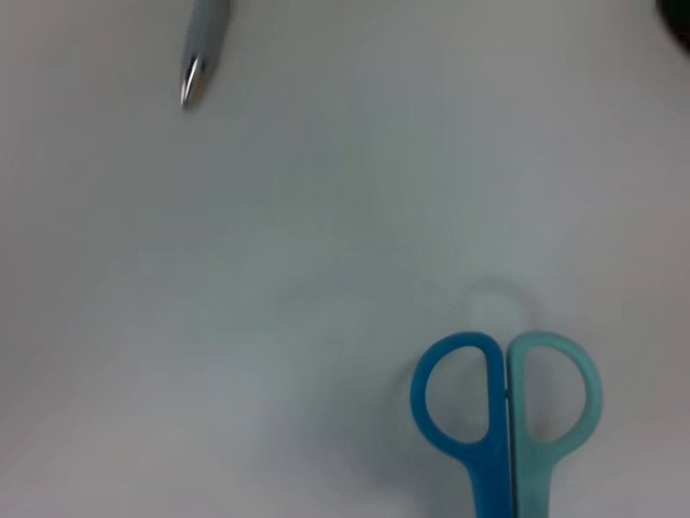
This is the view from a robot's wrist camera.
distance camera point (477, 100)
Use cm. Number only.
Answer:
22.9
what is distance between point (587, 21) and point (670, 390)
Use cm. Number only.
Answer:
13.0
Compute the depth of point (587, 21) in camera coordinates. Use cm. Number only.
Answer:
23.4
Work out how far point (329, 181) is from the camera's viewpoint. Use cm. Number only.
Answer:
22.4
